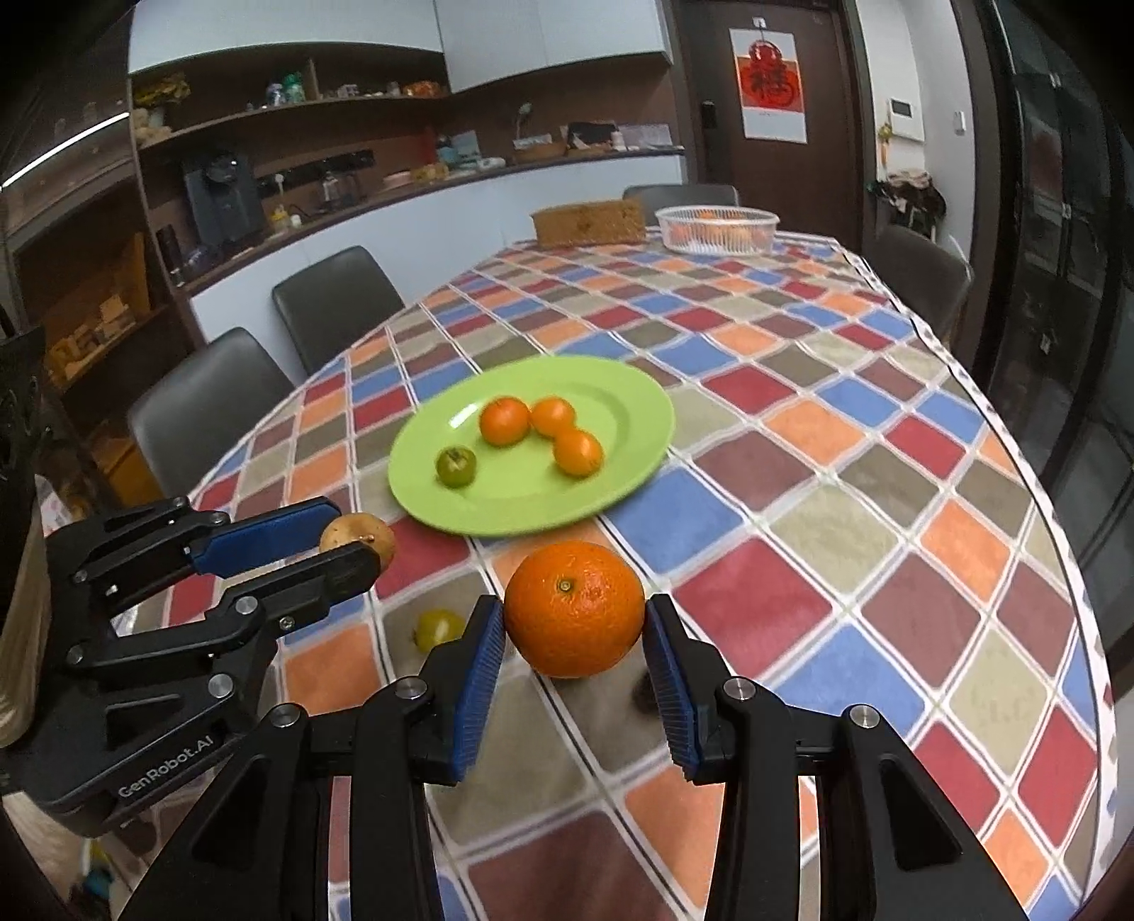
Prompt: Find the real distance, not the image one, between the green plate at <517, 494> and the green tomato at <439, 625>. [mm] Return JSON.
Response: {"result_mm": 112}

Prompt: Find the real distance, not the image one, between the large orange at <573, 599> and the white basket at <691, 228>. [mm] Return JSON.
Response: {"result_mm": 806}

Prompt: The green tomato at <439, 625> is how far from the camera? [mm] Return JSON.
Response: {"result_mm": 201}

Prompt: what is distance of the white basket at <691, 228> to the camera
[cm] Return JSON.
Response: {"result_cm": 68.9}

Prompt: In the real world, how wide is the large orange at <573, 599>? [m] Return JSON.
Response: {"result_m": 0.037}

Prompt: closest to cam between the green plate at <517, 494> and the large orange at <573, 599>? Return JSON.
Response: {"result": "large orange"}

